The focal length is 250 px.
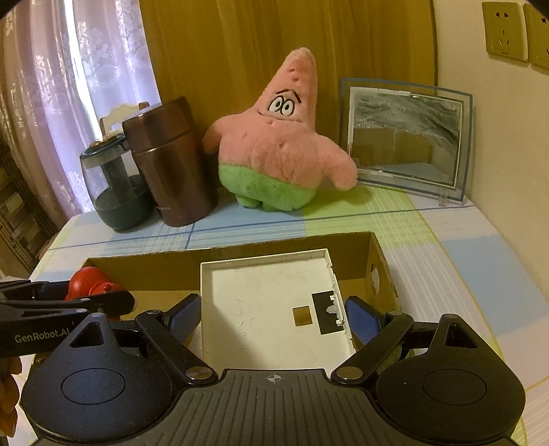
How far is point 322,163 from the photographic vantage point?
0.327 meters

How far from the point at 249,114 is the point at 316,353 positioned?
32.3 cm

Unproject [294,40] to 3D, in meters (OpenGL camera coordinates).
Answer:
(0.032, 0.308, -0.317)

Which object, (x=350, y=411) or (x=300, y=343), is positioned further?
(x=300, y=343)

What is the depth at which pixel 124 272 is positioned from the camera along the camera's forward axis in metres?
0.273

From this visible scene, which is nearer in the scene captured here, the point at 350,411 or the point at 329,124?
the point at 350,411

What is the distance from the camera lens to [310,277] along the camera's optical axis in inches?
6.06

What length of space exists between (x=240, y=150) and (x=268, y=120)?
54mm

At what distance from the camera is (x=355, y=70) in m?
0.346

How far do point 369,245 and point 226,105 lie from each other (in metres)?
0.320

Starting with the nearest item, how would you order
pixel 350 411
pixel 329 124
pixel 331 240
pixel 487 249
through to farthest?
pixel 350 411 → pixel 331 240 → pixel 487 249 → pixel 329 124

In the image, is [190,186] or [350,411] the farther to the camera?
[190,186]

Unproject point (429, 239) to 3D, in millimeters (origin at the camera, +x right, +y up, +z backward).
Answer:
(200, -4, -290)

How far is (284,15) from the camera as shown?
28.8 centimetres

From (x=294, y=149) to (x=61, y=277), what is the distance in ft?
1.455

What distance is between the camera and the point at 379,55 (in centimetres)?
32.4

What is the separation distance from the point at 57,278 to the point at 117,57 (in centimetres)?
121.7

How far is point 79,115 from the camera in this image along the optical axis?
1032mm

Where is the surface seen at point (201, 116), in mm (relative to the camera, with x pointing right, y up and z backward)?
(-123, 203, -390)

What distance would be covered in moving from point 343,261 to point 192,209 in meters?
0.252

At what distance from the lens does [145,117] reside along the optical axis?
0.988ft

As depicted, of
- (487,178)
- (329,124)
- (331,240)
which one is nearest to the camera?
(331,240)

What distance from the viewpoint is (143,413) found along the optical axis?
39mm
